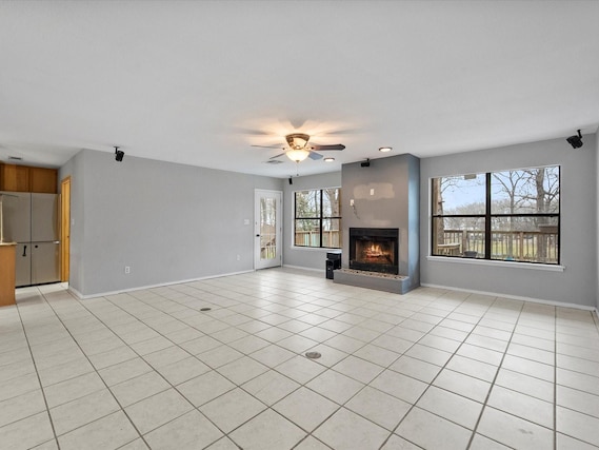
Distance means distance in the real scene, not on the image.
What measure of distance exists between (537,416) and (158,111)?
421 centimetres

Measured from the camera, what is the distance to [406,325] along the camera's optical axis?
12.2 feet

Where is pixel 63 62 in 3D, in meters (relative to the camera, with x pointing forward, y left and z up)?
(2.19, 1.81, 1.25)

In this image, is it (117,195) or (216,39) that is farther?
(117,195)

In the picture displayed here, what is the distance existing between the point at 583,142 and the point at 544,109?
1.71 m

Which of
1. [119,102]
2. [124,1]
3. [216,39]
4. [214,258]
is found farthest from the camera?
[214,258]

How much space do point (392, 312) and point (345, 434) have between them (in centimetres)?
259

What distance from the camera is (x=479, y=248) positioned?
17.7ft

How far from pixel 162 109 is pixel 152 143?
1.61 meters

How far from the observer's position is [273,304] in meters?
4.58

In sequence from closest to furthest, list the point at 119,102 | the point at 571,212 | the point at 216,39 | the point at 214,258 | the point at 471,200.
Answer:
the point at 216,39 → the point at 119,102 → the point at 571,212 → the point at 471,200 → the point at 214,258

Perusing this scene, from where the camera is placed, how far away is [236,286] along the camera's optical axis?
5795 mm

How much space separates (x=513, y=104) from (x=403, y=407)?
3151 mm

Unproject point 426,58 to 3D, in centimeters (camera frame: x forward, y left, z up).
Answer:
(227, -95, 125)

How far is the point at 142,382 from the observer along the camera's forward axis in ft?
7.68

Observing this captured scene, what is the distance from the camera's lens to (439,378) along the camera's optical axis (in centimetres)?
249

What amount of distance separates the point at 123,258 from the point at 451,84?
5510 mm

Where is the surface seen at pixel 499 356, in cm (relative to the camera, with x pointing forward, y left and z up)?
(290, -189, -125)

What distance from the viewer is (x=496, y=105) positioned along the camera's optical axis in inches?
127

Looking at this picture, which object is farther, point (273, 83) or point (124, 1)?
point (273, 83)

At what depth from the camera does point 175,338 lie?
3197mm

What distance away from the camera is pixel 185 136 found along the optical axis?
4161mm

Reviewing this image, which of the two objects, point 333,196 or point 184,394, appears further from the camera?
point 333,196
